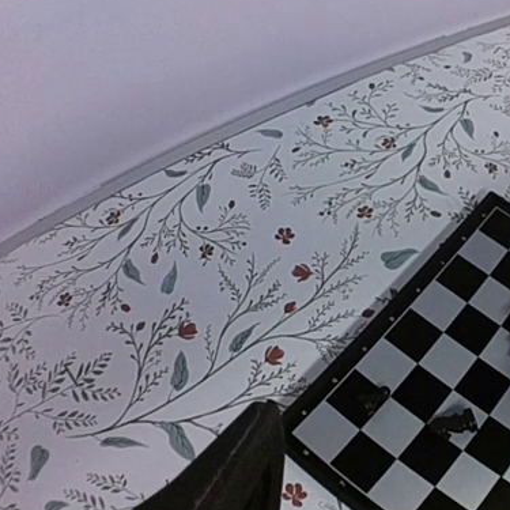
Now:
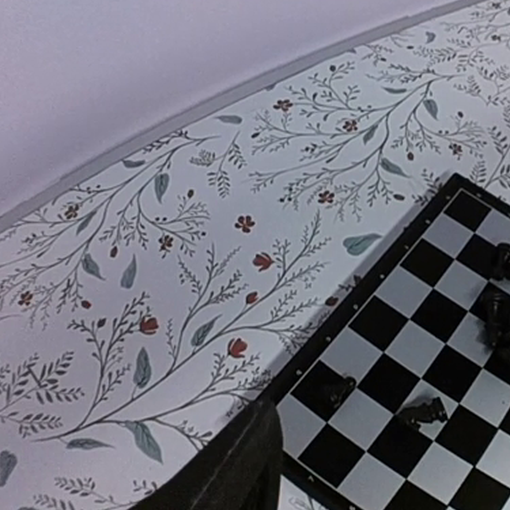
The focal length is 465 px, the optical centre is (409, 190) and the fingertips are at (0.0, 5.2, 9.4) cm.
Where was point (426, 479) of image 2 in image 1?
[454, 487]
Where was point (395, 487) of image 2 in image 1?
[423, 494]
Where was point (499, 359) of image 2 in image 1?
out of view
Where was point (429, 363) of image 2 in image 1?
[461, 375]
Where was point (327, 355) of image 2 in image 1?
[362, 365]
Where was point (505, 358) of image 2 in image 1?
out of view
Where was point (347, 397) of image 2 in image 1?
[380, 405]
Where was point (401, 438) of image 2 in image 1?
[432, 447]
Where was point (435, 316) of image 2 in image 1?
[469, 329]
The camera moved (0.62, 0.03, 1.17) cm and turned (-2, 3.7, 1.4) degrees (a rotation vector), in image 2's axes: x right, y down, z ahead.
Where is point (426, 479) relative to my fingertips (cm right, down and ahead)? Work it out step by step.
Same point in image 1: (454, 487)
Lens distortion: too large to triangulate
Depth by eye ≈ 25.8 cm
Right of the camera ≈ 1.1 cm
Down from the camera ≈ 18.4 cm
From the fingertips = (right, down, depth) − fingertips = (1.1, 18.4, 25.8) − (0.0, 5.2, 9.4) = (1.1, 13.2, 16.4) cm
Between the fingers? no
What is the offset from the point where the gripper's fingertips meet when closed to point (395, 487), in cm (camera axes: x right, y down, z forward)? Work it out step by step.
Same point in image 1: (423, 494)
Lens distortion: too large to triangulate
Depth by eye ≈ 25.2 cm
Right of the camera ≈ -0.9 cm
Down from the camera ≈ 18.7 cm
From the fingertips = (right, down, depth) − fingertips = (-0.9, 18.7, 25.2) − (0.0, 5.2, 9.4) = (-0.9, 13.5, 15.8) cm
Between the fingers? no
